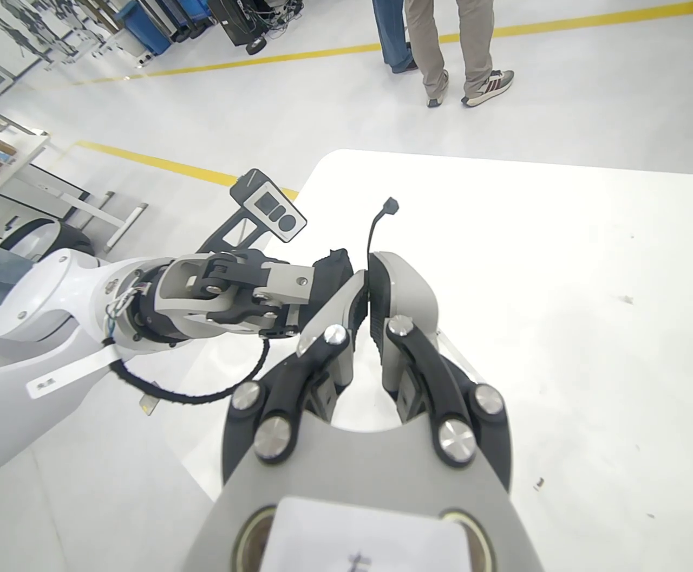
Less than 30 inches from the camera: is that where the worktop at [541, 242] is? -> yes
what's the real distance the worktop at [541, 242] to the spot at pixel [451, 417]
Round it. -> about 13 inches
With the spot at pixel [520, 254] as zero, what's the depth of the spot at pixel [363, 155]? Round it. -> about 8 inches
Q: distance between the spot at pixel [218, 461] and the spot at pixel [283, 75]? Round it. -> about 121 inches
Tell me which of the spot at pixel [295, 228] and the spot at pixel [283, 75] is more distant from the lens. -> the spot at pixel [283, 75]
Now determine: the spot at pixel [218, 461] or the spot at pixel [608, 463], which is farther from the camera? -> the spot at pixel [218, 461]
